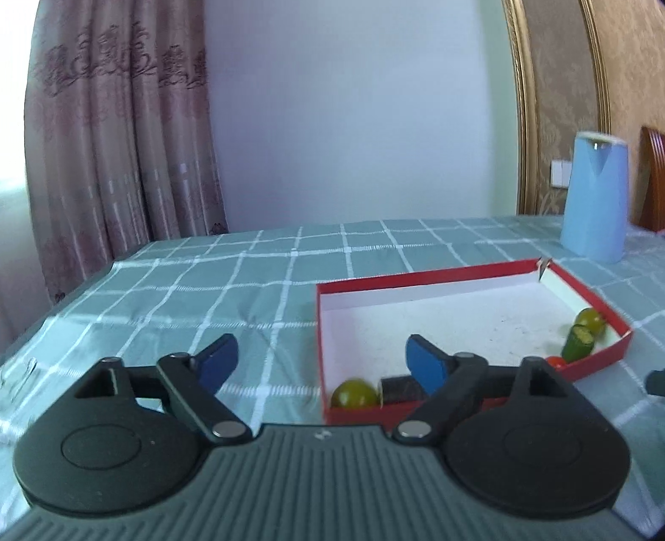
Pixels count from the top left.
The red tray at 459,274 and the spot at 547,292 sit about 13 cm from each other.
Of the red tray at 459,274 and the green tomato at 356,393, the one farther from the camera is the red tray.
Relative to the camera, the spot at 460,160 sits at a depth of 102 cm.
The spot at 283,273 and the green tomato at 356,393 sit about 29 cm from each other.
